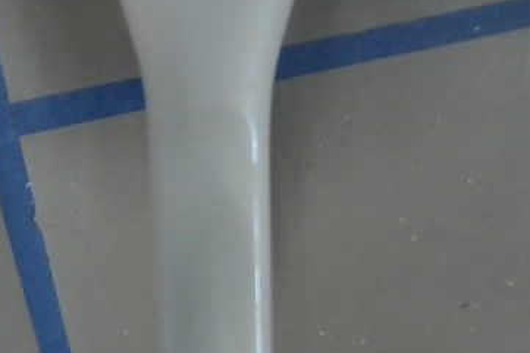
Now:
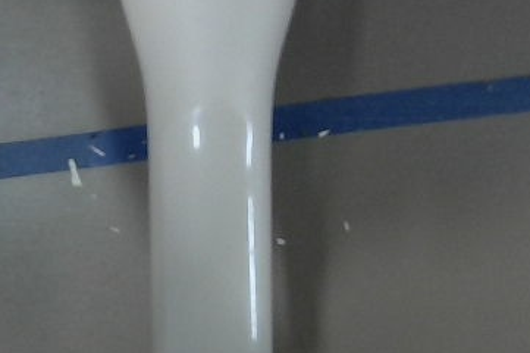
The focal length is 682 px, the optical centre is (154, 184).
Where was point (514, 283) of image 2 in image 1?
out of view
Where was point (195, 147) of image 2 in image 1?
moved
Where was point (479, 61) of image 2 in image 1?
out of view
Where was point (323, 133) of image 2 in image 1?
out of view
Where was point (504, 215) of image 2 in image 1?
out of view
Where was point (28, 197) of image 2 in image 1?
out of view
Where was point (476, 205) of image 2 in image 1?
out of view
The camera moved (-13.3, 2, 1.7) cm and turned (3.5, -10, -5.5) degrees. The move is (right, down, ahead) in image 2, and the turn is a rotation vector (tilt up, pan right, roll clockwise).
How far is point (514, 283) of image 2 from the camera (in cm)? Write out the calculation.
In image 1: out of view, so can't triangulate
Estimated depth ~ 19.9 cm
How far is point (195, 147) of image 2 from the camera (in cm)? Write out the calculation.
In image 1: it moved, so can't triangulate
Estimated depth ~ 12.3 cm
